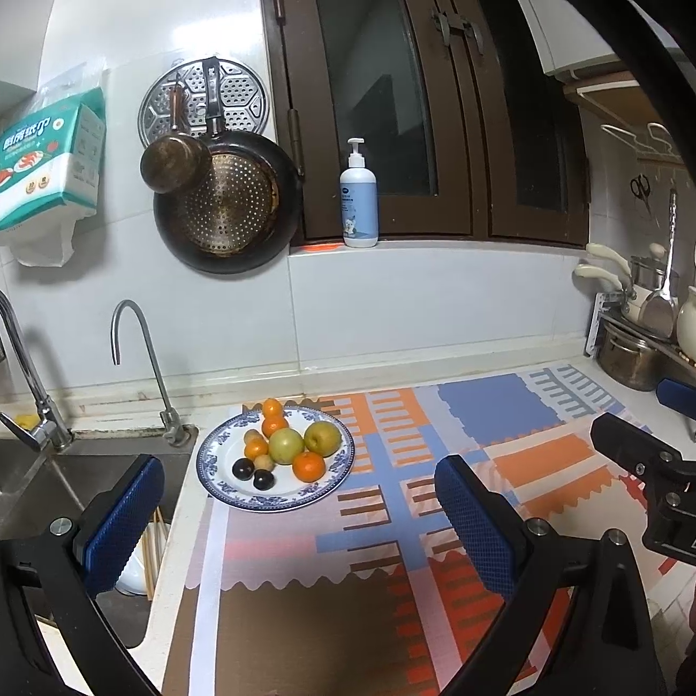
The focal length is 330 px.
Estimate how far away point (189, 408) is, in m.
0.580
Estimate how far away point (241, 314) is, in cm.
53.2
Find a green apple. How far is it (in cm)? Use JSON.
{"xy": [322, 438], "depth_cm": 41.3}
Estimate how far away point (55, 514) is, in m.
0.366
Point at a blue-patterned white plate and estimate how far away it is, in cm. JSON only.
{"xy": [221, 448], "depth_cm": 46.0}
